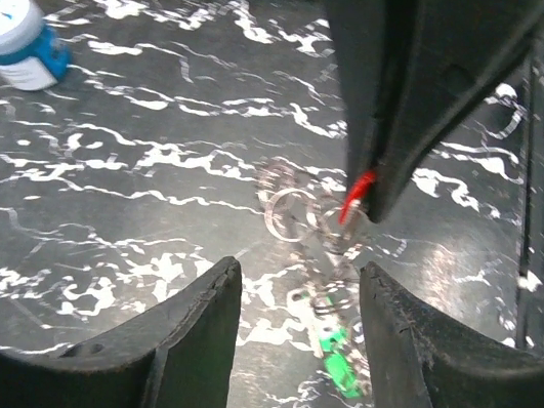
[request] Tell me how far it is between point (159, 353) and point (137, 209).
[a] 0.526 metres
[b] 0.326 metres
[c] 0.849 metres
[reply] b
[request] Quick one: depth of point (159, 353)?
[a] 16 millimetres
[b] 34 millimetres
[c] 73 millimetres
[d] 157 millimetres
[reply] c
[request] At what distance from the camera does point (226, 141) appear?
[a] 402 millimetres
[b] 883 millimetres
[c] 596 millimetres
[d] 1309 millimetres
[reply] a
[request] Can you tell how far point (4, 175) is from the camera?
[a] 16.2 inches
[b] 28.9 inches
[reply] a
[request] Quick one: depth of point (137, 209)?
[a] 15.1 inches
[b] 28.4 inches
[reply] a
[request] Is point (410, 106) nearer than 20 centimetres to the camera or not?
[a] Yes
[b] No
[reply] a
